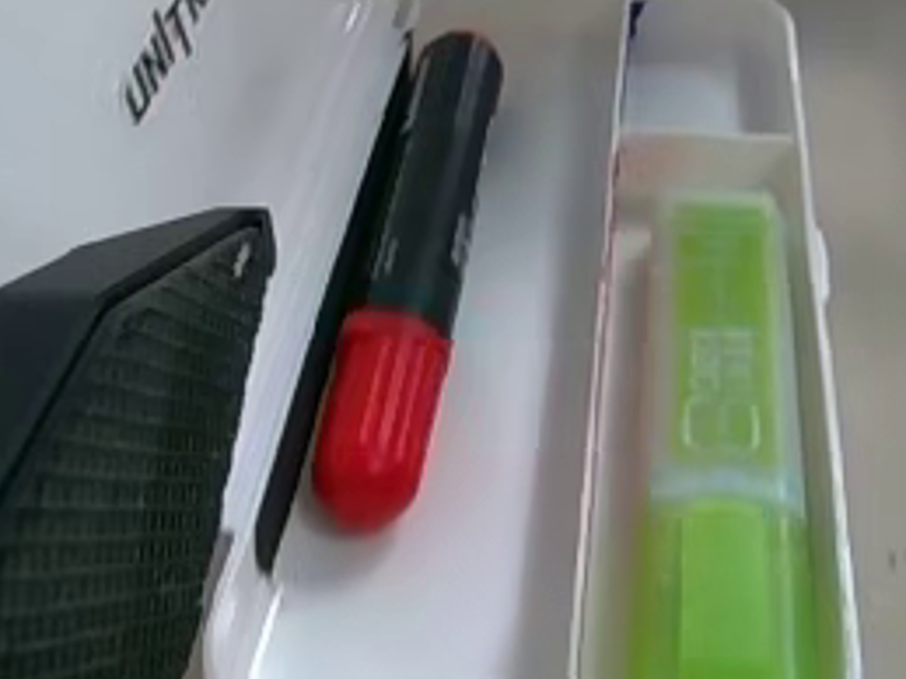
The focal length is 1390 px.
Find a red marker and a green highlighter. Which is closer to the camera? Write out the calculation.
Red marker: pixel (390, 365), depth: about 20.6 cm
Green highlighter: pixel (725, 635), depth: about 17.1 cm
Compare the depths: 17.1 < 20.6
Closer to the camera: green highlighter
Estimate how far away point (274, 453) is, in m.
0.20
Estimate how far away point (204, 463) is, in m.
0.09
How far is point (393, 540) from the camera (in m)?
0.19
